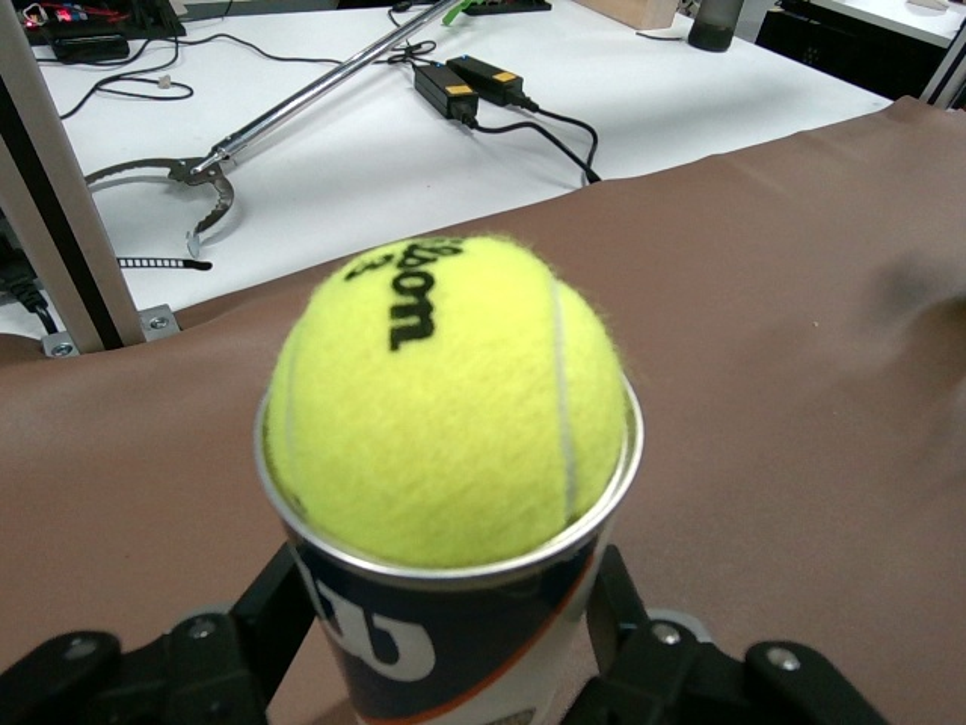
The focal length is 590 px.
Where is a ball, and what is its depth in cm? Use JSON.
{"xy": [447, 404], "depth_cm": 8.7}
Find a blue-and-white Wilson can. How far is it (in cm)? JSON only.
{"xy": [438, 645], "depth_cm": 10.5}
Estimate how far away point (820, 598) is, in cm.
32.2
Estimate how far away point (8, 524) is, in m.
0.298
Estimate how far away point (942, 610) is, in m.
0.326
